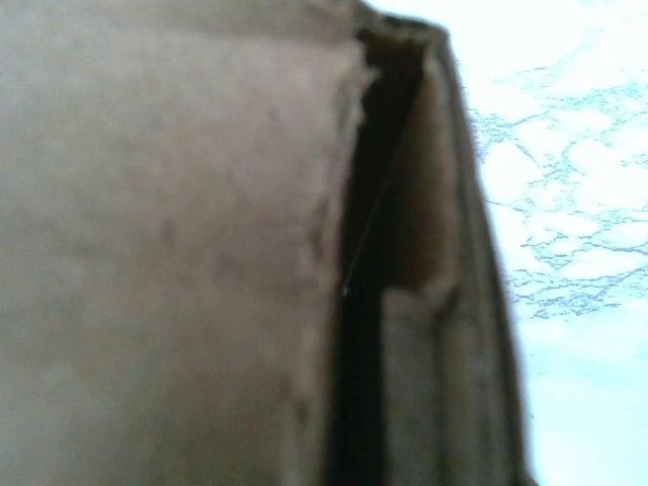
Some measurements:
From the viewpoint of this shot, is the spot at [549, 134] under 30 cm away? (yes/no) Yes.
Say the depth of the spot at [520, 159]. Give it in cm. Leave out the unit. 20
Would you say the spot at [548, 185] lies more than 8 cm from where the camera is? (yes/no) Yes.
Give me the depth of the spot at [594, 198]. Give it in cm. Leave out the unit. 19
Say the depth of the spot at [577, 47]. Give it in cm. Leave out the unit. 23
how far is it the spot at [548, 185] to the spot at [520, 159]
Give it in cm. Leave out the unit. 2
